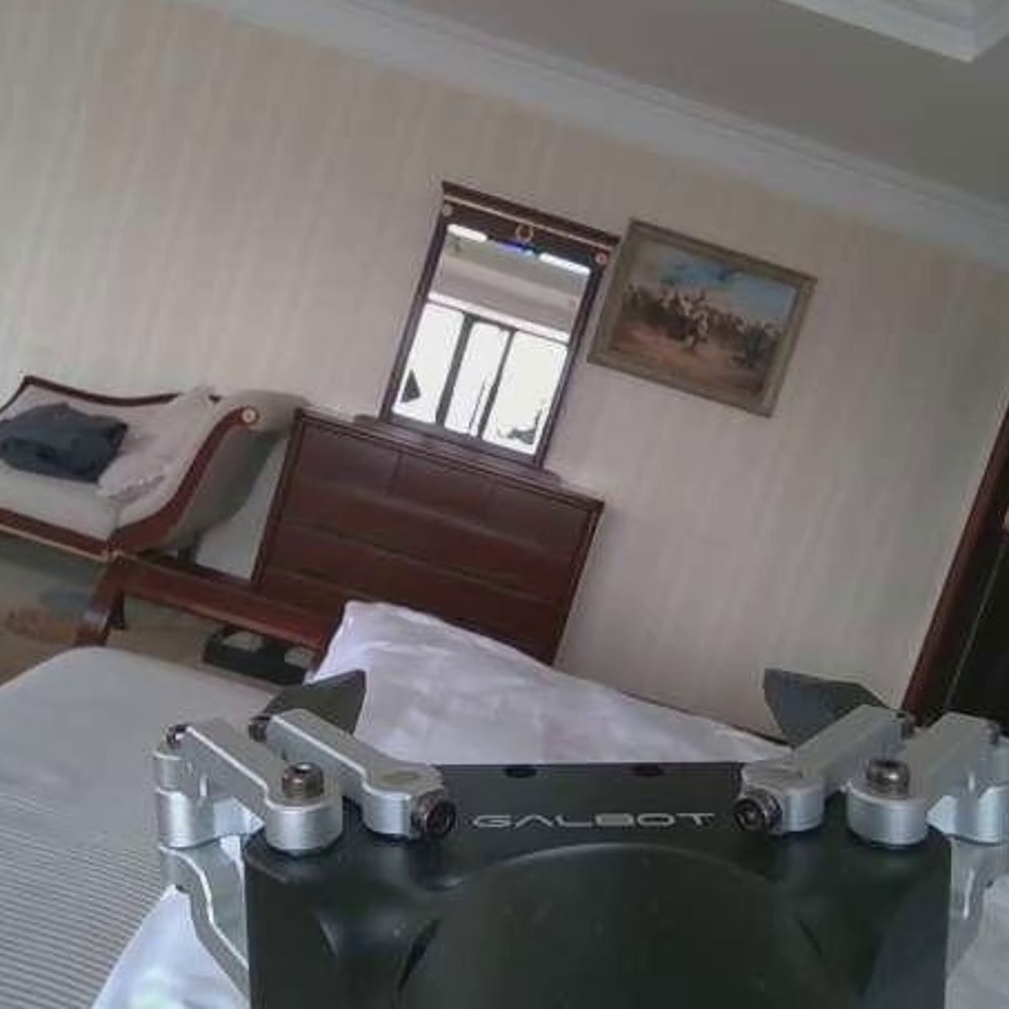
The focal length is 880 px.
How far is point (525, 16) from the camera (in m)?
3.149
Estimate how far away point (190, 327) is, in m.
3.538
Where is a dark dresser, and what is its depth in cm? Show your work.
Pixel: (390, 514)
Endpoints: (277, 499), (575, 588)
Apparent size = sqrt((575 - 277)^2 + (588 - 499)^2) = 311 px
Actual size ≈ 112.3 cm
Distance from the camera = focal length * actual size / apparent size = 880 * 112.3 / 311 = 317.8 cm
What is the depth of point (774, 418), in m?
3.647
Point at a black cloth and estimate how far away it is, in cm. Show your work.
Pixel: (58, 441)
Endpoints: (42, 473), (62, 405)
Apparent size = sqrt((62 - 42)^2 + (473 - 405)^2) = 71 px
Actual size ≈ 25.8 cm
Distance from the camera = focal length * actual size / apparent size = 880 * 25.8 / 71 = 319.8 cm
